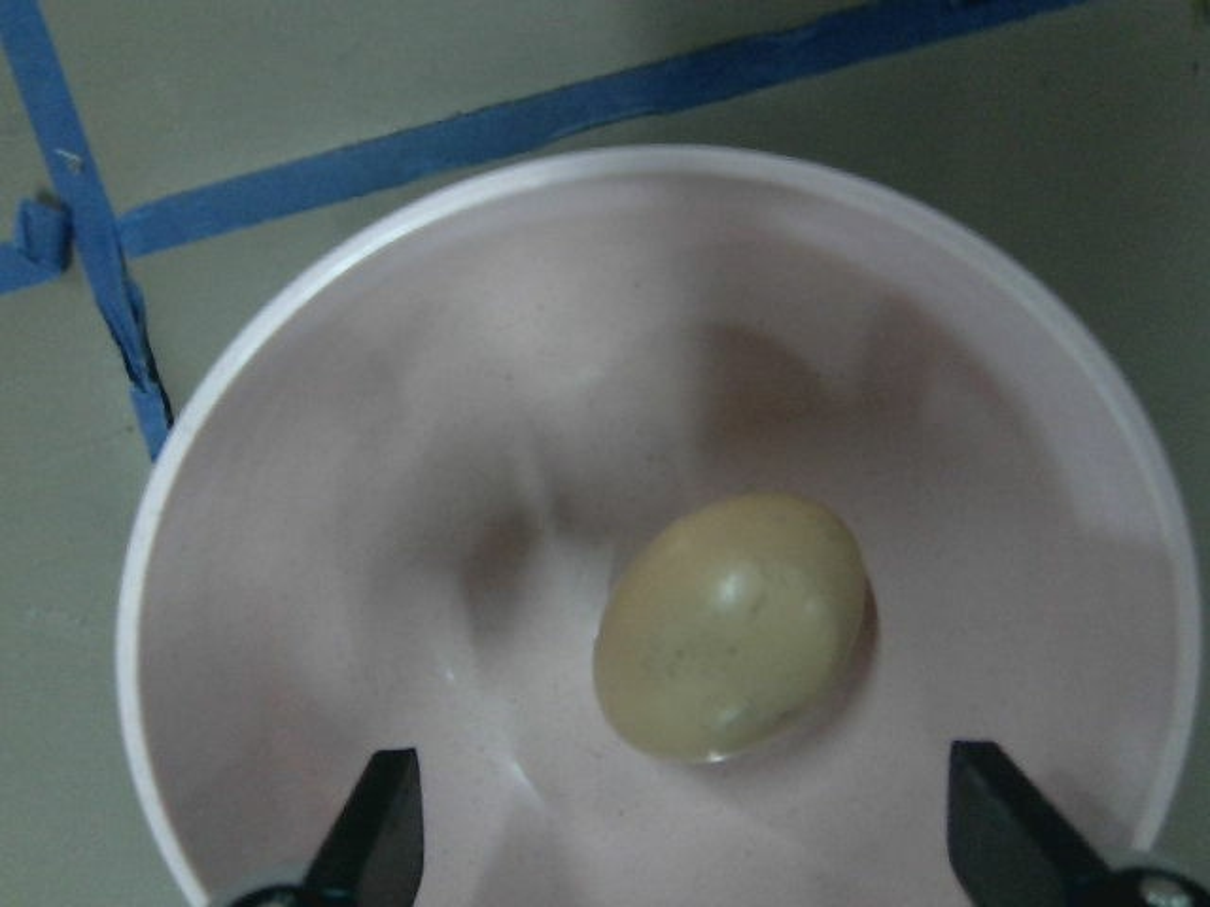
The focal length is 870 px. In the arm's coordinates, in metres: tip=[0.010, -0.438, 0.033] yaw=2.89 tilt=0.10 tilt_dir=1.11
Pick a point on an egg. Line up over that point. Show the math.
Egg: pixel (732, 615)
Where the gripper would land: (677, 770)
Gap right in the picture: about 0.008 m
Gap up in the picture: about 0.032 m
Picture right, in the arm's axes = (cos(yaw), sin(yaw)) = (cos(2.89), sin(2.89)) = (-0.969, 0.249)
Picture up, in the arm's axes = (-sin(yaw), cos(yaw)) = (-0.249, -0.969)
Move = gap right * picture right + gap up * picture up = 0.008 * (-0.969, 0.249) + 0.032 * (-0.249, -0.969) = (-0.016, -0.029) m
Goal = tip + move = (0.010, -0.438) + (-0.016, -0.029) = (-0.006, -0.467) m
Length of the move = sqrt((-0.016)^2 + (-0.029)^2) = 0.033 m
Lined up before moving (within 0.02 m)? 0.033 >= 0.02, so no
